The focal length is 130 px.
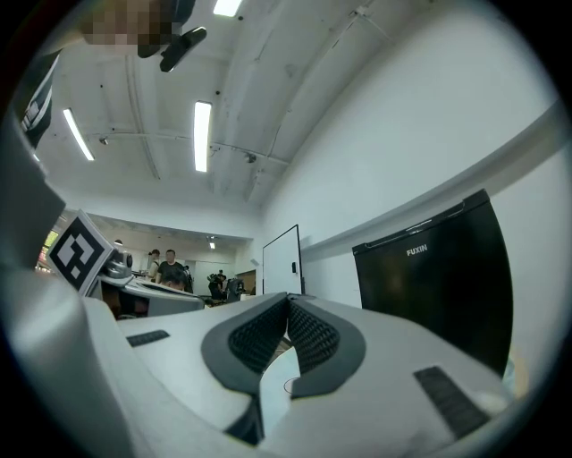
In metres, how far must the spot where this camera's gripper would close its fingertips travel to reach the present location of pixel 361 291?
0.392

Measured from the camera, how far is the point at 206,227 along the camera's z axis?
279.8 cm

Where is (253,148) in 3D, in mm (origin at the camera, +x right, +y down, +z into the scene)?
(-583, -1414, 2180)

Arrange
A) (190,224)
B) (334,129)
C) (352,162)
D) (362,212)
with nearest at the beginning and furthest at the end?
1. (362,212)
2. (352,162)
3. (334,129)
4. (190,224)

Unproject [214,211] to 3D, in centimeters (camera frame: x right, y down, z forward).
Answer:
(-171.4, -39.3, 298.6)

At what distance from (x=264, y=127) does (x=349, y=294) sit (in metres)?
2.466

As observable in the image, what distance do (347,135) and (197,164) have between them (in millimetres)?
2122

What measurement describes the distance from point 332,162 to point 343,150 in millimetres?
163

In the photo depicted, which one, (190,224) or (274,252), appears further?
(190,224)

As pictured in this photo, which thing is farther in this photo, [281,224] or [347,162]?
[281,224]

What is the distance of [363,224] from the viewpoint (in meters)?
0.942

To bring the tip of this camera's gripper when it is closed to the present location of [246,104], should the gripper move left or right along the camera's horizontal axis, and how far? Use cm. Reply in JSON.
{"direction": "left", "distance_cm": 54.9}

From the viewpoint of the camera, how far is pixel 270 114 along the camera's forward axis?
63.92 inches

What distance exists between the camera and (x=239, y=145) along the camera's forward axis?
2.080 m

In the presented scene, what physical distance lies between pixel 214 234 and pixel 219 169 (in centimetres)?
143.0

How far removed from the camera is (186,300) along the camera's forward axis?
123mm

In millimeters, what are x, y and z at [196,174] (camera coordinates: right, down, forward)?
(-2112, -1251, 2719)

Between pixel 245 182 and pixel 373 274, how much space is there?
10.418ft

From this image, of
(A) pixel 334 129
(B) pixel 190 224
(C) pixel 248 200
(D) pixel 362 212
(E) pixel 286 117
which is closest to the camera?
(D) pixel 362 212

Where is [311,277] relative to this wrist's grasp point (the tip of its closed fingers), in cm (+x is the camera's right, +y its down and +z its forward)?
(32.0, 55.9, 148.5)

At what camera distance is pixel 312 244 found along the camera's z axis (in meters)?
1.431

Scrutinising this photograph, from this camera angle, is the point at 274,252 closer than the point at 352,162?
No

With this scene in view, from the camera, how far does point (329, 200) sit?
127.2cm

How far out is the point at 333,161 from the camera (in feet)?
4.131

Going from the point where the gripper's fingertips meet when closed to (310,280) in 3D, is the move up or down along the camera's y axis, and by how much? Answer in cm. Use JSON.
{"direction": "down", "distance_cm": 59.9}

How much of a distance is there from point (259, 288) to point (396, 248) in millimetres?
2968

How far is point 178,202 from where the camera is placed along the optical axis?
103.88 inches
